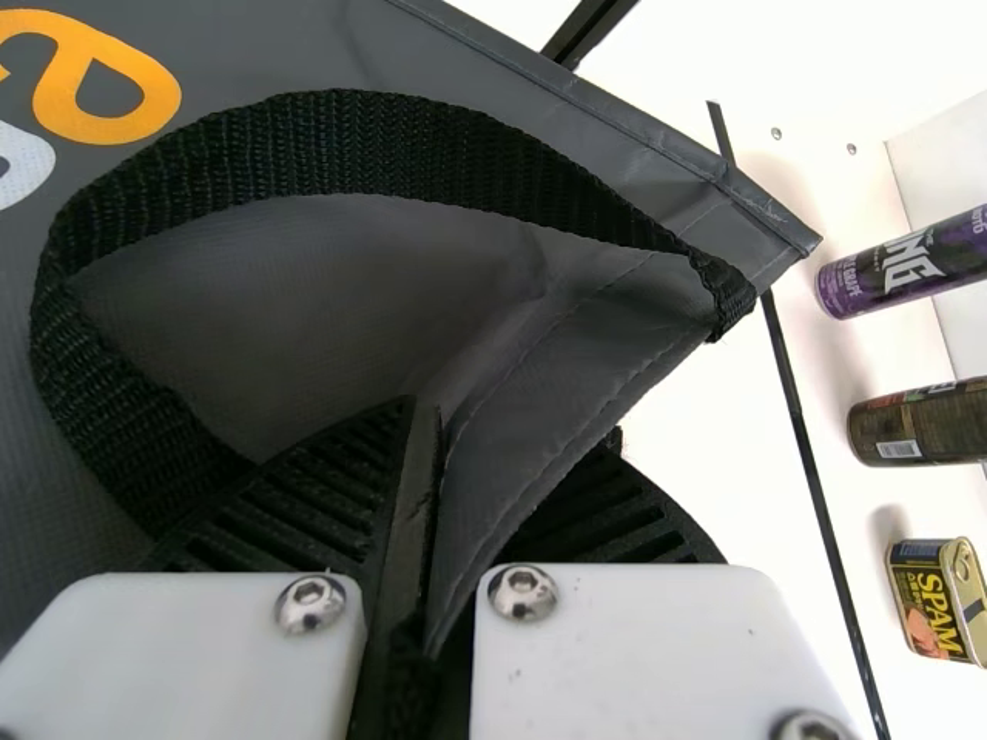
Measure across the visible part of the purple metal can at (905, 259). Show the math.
Physical size ≈ 5.3 cm
Edges: (898, 239), (919, 296)
Size in the image = √((919 − 898)² + (296 − 239)²) = 61 px
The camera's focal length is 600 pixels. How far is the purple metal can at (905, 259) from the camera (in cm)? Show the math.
Depth = focal length × physical size ÷ size in the image = 600 × 5.3 ÷ 61 = 52.1 cm
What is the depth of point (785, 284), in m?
0.55
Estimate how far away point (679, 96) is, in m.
0.53
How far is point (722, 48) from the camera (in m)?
0.48
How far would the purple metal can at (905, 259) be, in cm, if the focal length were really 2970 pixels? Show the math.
Depth = focal length × physical size ÷ size in the image = 2970 × 5.3 ÷ 61 = 258.0 cm
